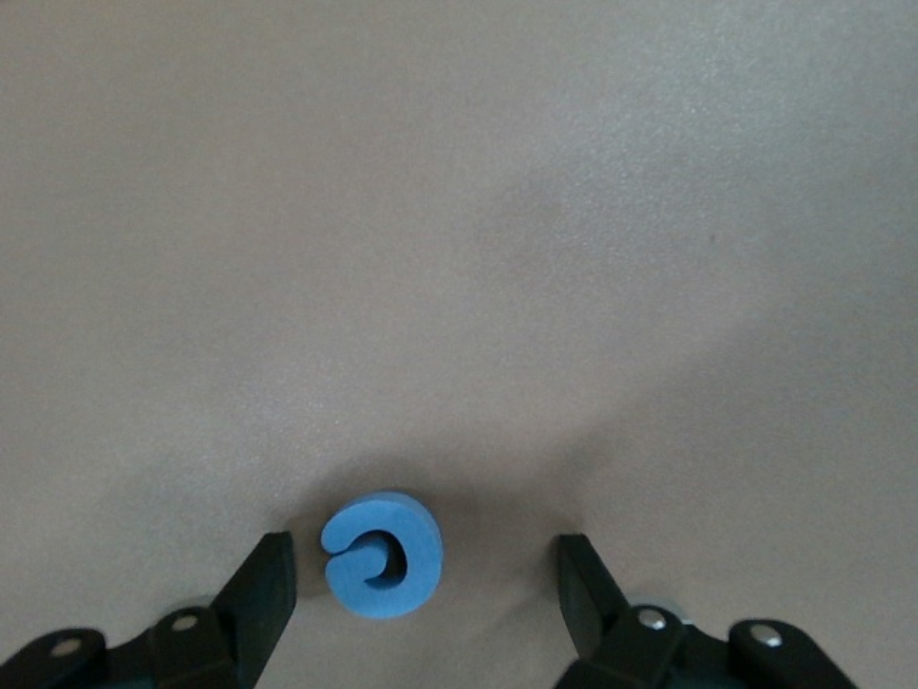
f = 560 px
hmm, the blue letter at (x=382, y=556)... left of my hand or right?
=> left
